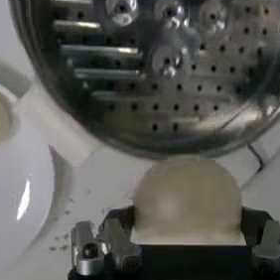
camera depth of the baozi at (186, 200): 8.3 inches
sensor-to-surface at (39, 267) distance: 21.6 inches
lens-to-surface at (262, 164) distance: 22.6 inches
